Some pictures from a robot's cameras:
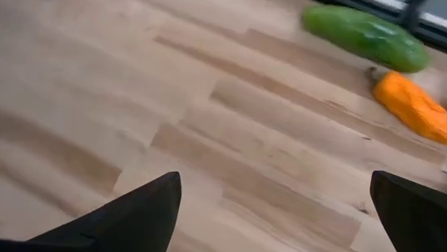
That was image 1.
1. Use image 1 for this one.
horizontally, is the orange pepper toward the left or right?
Right
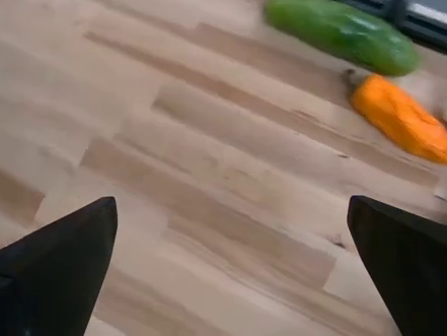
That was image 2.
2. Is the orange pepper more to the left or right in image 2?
Right
